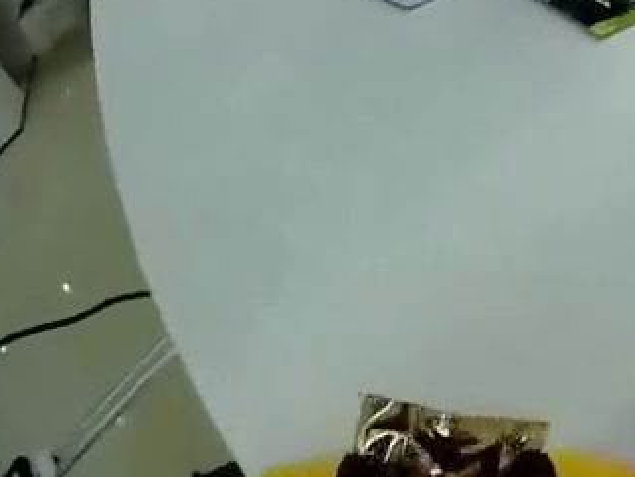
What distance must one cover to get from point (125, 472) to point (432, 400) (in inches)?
45.34

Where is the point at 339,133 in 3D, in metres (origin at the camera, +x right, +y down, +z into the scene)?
(0.008, -0.046, 0.182)

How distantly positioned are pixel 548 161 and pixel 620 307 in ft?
0.218

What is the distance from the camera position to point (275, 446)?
13.1 centimetres

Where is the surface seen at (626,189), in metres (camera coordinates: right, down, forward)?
(0.121, -0.022, 0.133)

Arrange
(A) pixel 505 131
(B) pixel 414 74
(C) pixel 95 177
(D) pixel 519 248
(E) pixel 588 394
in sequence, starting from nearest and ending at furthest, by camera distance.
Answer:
(E) pixel 588 394 < (D) pixel 519 248 < (A) pixel 505 131 < (B) pixel 414 74 < (C) pixel 95 177

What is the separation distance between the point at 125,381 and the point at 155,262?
1.048 meters

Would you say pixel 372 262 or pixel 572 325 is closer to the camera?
pixel 572 325

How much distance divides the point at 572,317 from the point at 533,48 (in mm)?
143

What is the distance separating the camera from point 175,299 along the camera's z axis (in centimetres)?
16.9

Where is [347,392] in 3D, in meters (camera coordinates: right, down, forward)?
(0.008, 0.051, 0.132)

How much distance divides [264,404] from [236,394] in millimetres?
12

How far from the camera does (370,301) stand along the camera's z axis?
144 millimetres

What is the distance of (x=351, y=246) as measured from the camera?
155 millimetres

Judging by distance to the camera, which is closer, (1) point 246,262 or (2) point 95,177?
(1) point 246,262

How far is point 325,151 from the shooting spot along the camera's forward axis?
0.587 feet

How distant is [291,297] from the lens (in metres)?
0.153

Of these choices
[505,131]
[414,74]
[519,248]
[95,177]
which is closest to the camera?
[519,248]

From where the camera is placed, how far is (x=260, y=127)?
0.646 ft

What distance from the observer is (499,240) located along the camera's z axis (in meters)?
0.140

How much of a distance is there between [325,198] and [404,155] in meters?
0.037

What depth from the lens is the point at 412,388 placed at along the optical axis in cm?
12.7
